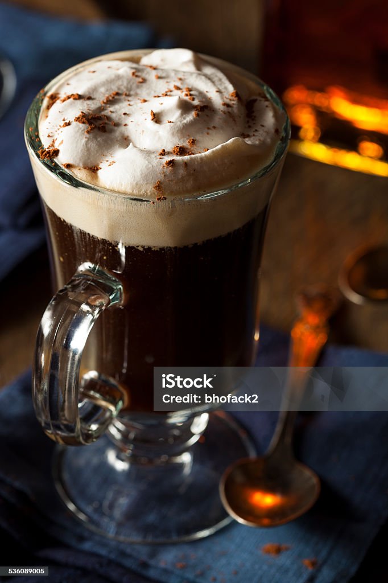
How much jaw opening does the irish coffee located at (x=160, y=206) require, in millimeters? 63
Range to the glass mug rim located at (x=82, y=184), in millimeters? 315
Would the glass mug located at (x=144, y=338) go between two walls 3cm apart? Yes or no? No
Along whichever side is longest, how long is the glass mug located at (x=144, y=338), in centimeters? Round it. 15
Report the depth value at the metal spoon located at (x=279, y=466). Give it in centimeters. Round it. 40
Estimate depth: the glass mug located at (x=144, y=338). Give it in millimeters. 350
